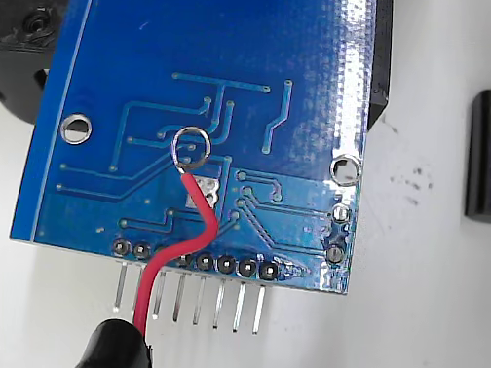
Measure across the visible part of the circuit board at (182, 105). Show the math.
True size ~ 8.8 cm
Edge pixels: (45, 88), (366, 128)
Size in the image = sqrt((366 - 45)**2 + (128 - 88)**2) = 323 px
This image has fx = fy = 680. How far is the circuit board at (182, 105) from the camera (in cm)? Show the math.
Depth = focal length * true size / size in the image = 680 * 8.8 / 323 = 18.5 cm
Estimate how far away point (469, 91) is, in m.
0.260
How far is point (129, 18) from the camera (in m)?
0.184
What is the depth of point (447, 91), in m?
0.261
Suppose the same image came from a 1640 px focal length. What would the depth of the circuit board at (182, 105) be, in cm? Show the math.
Depth = focal length * true size / size in the image = 1640 * 8.8 / 323 = 44.7 cm
